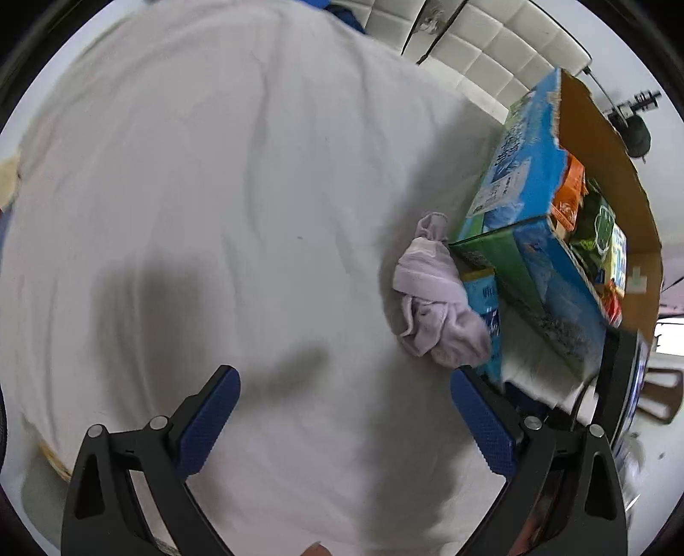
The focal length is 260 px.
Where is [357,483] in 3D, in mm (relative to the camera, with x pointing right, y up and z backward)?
(12, -170, -185)

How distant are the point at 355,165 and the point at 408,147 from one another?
55 millimetres

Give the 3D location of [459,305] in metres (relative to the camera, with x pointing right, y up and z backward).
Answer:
(0.080, -0.010, -0.170)

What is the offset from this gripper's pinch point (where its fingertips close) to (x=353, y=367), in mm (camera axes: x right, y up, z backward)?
(7, -21, -56)

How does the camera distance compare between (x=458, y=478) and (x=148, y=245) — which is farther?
(x=458, y=478)

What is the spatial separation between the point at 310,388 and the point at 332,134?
0.20 meters

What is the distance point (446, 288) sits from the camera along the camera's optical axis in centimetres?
17.0

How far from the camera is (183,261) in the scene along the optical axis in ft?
0.54

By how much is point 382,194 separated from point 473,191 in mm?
94

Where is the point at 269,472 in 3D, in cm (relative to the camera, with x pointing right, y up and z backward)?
(-6.1, -14.9, -17.1)

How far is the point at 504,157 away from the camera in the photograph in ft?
0.61

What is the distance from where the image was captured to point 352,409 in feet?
0.61

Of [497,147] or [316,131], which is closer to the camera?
[316,131]

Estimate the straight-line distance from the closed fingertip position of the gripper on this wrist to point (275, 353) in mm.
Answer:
67

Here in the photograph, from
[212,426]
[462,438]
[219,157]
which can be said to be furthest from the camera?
[462,438]

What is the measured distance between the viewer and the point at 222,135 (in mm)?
169

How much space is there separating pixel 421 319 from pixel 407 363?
0.04 meters

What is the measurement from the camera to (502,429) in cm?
6.5

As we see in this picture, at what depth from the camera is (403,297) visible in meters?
0.19

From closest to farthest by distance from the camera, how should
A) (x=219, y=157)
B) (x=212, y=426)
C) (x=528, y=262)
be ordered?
(x=212, y=426)
(x=528, y=262)
(x=219, y=157)

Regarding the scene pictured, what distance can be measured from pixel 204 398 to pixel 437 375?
0.584ft

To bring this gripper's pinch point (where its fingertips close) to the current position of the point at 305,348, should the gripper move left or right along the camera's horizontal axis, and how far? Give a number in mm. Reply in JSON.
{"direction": "left", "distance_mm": 27}

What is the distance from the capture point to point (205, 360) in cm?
16.6

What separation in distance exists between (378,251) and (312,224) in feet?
0.17

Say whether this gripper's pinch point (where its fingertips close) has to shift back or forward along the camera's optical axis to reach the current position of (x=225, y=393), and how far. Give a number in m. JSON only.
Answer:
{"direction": "back", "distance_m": 0.036}

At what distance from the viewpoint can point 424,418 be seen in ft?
0.65

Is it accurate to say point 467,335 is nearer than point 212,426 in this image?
No
